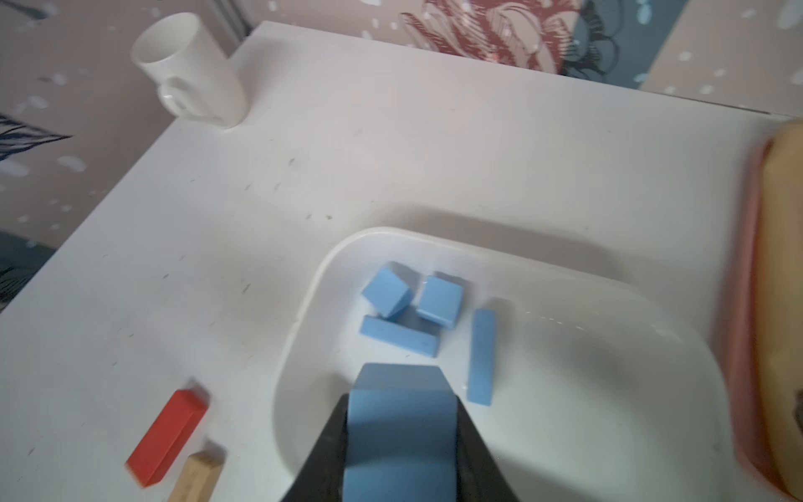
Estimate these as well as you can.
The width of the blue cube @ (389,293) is 3.4 centimetres.
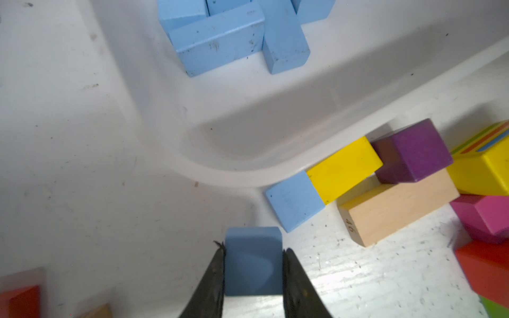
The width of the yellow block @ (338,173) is 2.4 centimetres.
